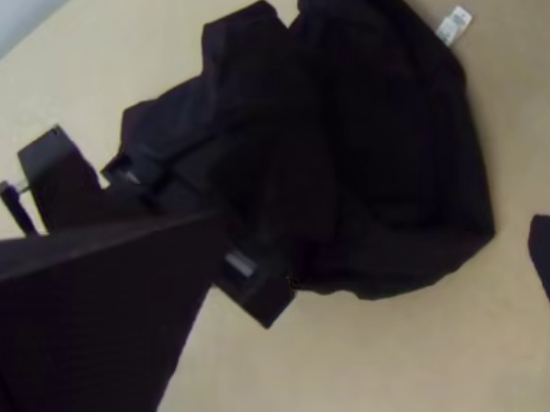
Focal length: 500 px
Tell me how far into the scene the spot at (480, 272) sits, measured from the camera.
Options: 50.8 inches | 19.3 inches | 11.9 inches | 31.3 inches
11.9 inches
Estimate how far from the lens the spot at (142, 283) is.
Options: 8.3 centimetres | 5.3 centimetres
8.3 centimetres
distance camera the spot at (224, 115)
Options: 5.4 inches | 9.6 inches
9.6 inches
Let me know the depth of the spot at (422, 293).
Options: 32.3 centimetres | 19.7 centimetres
32.3 centimetres
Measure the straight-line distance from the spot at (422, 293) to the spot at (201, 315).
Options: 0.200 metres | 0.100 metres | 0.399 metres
0.200 metres
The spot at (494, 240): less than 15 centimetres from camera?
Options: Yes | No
No
